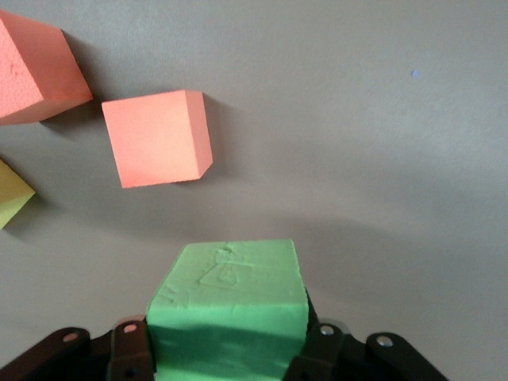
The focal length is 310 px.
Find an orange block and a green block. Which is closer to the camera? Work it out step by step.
Orange block: pixel (43, 83), depth ≈ 21.2 cm
Green block: pixel (228, 313), depth ≈ 10.7 cm
Depths: 10.7 < 21.2
Closer to the camera: green block
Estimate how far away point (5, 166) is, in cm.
28.5
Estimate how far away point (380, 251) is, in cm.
29.8
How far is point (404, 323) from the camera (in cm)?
32.1
